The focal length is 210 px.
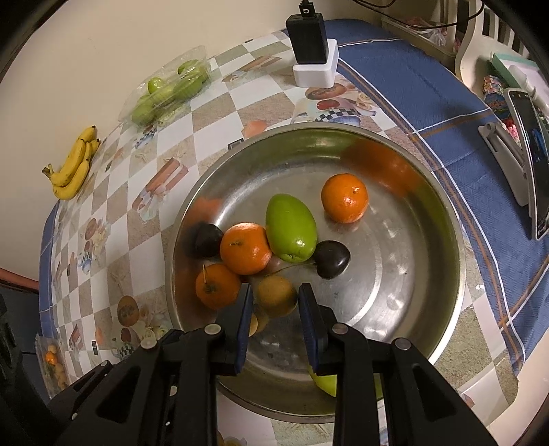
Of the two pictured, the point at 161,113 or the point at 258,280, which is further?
the point at 161,113

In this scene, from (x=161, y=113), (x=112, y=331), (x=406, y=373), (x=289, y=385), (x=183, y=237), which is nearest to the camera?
(x=406, y=373)

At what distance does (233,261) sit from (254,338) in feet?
0.223

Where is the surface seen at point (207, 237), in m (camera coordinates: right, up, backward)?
(-0.055, -0.002, -0.169)

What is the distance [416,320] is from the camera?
121 millimetres

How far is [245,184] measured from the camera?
0.619 ft

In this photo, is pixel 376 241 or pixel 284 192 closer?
pixel 376 241

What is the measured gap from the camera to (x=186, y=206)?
0.173m

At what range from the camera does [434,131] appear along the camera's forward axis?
15.7 centimetres

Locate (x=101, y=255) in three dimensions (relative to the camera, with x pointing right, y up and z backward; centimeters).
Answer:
(-27.2, -3.1, -25.0)

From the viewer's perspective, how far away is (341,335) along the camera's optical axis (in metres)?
0.074

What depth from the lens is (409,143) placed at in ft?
0.533

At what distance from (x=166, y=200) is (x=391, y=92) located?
0.307 m

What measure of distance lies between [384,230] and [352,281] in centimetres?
4.8

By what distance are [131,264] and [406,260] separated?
29.5 centimetres

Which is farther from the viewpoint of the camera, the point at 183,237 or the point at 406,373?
the point at 183,237

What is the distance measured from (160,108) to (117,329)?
13.95 inches

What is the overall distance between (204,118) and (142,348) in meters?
0.286

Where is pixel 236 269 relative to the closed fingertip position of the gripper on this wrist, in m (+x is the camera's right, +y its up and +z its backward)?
(-0.028, 0.012, -0.024)

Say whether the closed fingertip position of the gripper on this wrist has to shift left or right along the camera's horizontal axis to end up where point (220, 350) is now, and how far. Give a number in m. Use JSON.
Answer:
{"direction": "left", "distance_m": 0.021}

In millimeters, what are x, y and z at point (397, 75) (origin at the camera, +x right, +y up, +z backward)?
(170, 219, -188)

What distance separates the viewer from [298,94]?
0.719ft

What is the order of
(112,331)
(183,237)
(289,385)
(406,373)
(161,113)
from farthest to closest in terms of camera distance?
(161,113) → (112,331) → (183,237) → (289,385) → (406,373)

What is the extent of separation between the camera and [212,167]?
177 mm

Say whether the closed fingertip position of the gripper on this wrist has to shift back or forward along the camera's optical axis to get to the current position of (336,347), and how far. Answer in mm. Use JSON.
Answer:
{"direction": "back", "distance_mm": 57}

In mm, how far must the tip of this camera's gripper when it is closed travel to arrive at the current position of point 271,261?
44

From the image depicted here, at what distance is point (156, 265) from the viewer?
20.8 cm
